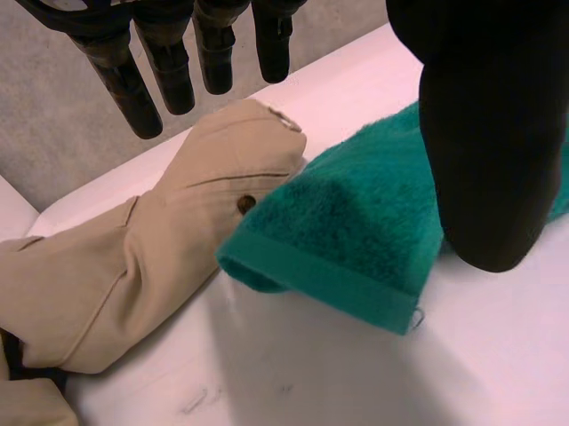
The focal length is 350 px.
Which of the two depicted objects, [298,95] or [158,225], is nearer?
[158,225]

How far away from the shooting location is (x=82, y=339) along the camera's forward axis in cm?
21.7

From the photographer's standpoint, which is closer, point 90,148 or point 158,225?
point 158,225

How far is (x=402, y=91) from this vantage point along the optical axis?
0.429 metres

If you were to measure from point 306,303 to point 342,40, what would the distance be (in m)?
0.637

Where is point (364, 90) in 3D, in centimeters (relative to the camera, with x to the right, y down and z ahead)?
(10.9, -17.2, 47.7)

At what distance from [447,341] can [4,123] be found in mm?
715

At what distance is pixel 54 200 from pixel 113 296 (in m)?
0.543

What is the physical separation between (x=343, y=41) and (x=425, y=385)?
0.693 meters

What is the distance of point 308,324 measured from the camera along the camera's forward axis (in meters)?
0.211

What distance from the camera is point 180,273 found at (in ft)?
0.800

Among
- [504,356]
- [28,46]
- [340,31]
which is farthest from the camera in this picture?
[340,31]

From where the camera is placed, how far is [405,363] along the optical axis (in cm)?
17.2

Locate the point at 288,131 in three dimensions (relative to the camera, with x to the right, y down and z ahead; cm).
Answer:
(0.3, -7.6, 31.3)

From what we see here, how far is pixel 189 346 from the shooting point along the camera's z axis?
234mm

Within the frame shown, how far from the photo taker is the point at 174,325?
0.834 feet

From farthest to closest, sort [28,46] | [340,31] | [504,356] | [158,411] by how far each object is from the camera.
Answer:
1. [340,31]
2. [28,46]
3. [158,411]
4. [504,356]

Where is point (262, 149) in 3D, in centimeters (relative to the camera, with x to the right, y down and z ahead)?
(-1.9, -5.6, 29.4)

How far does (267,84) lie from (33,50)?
38.7 cm

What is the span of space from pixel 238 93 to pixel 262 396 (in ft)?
1.971

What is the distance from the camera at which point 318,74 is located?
616 mm

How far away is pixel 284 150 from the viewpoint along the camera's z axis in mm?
299

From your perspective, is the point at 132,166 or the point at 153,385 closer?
the point at 153,385
